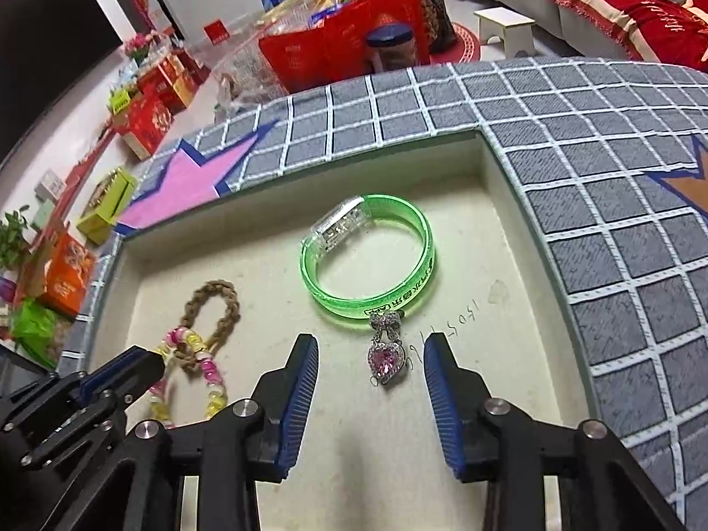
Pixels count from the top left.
Prompt: Depth estimate for the grey checked cloth at pixel (626, 170), please. Use cm.
Response: About 18.0 cm

Prompt: The heart pendant at pixel (389, 361) — real length, in cm?
Response: About 3.3 cm

Prompt: Camera distance of the heart pendant at pixel (389, 361), in cm?
Response: About 14.9 cm

Prompt: Judging from the image, how far is the grey checked cloth at pixel (626, 170) from the heart pendant at pixel (389, 361), in cm?
Response: About 20.5 cm

